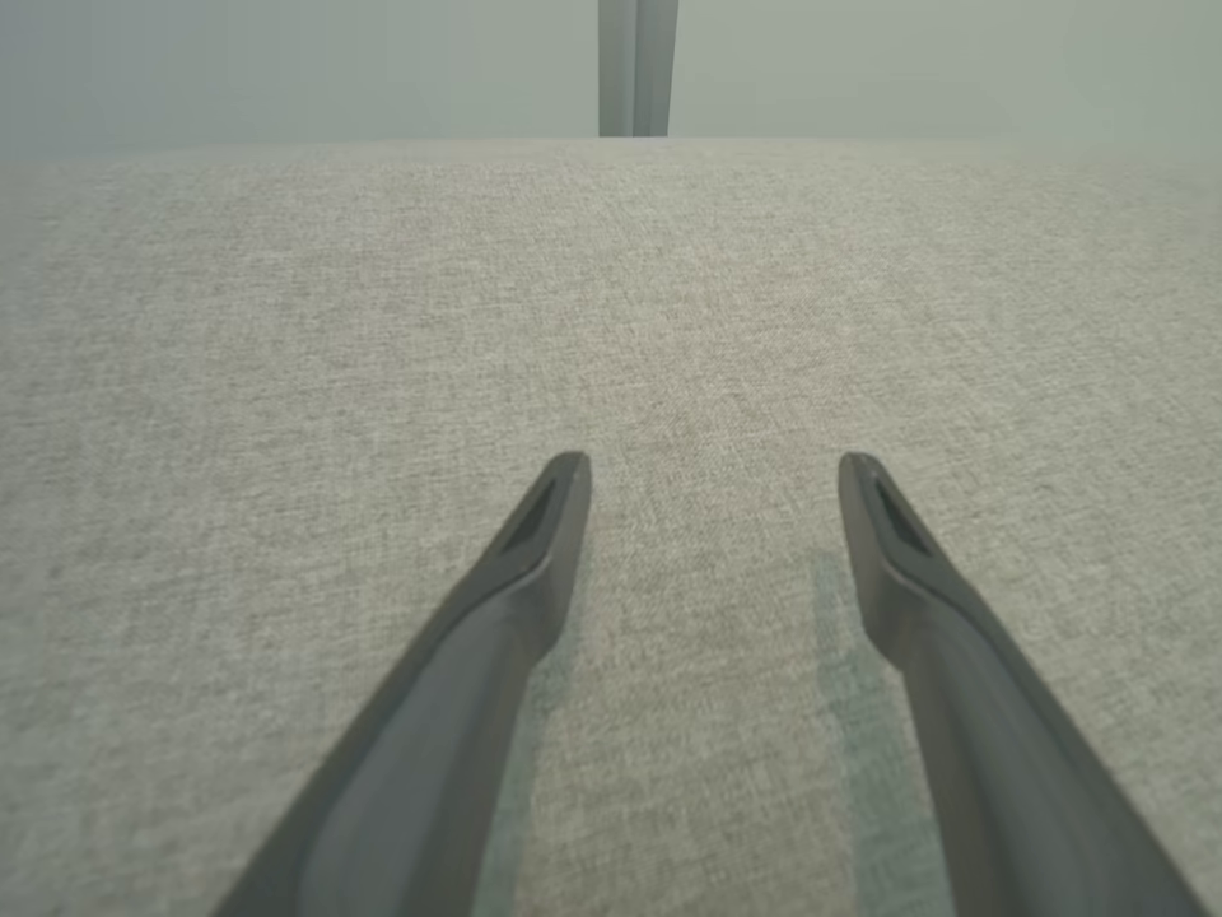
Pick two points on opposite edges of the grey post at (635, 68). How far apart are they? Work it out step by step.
True size ≈ 6.3 cm
Edges: (600, 68), (672, 68)
Size in the image = 672 - 600 = 72 px
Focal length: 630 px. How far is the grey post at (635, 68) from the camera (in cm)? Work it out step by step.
Depth = focal length · true size / size in the image = 630 · 6.3 / 72 = 55.1 cm
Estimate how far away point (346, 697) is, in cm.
8.8
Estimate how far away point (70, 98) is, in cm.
40.2
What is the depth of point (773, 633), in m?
0.102
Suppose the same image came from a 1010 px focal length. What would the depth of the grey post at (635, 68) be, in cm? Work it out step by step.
Depth = focal length · true size / size in the image = 1010 · 6.3 / 72 = 88.4 cm
